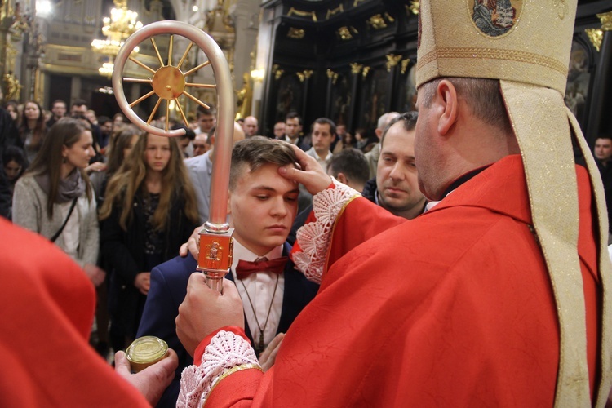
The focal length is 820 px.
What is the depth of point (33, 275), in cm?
84.2
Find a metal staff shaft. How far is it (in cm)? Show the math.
Position in the image: (223, 143)
Opposite edges: (164, 23), (220, 290)
Size in the image = √((220 - 164)² + (290 - 23)²) = 273 px
Physical size ≈ 41.9 cm
Distance = focal length × physical size / size in the image = 820 × 41.9 / 273 = 125.9 cm
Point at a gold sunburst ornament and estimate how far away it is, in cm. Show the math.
Position in the image: (162, 77)
Opposite edges: (158, 134), (172, 22)
Size in the image = √((172 - 158)² + (134 - 22)²) = 113 px
Physical size ≈ 17.1 cm
Distance = focal length × physical size / size in the image = 820 × 17.1 / 113 = 124.1 cm
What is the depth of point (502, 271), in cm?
115.0
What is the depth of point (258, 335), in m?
1.633
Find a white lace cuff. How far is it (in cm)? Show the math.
Position in the image: (321, 229)
Opposite edges: (303, 273), (339, 182)
Size in the image = √((339 - 303)² + (273 - 182)²) = 98 px
Physical size ≈ 19.6 cm
Distance = focal length × physical size / size in the image = 820 × 19.6 / 98 = 164.0 cm
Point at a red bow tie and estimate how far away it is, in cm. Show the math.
Position in the image: (260, 267)
Opposite edges: (236, 270), (286, 262)
Size in the image = √((286 - 236)² + (270 - 262)²) = 51 px
Physical size ≈ 10.2 cm
Distance = focal length × physical size / size in the image = 820 × 10.2 / 51 = 164.0 cm
